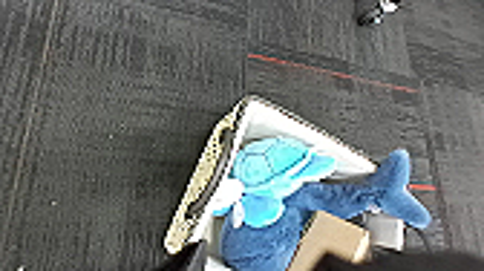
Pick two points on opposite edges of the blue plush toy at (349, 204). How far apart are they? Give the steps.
Physical size ≈ 33.1 cm
Edge pixels: (237, 204), (419, 204)
Size in pixels = 419 - 237 = 182 px
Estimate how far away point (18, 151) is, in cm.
44.5
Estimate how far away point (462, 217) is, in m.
0.816
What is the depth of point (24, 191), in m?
0.434
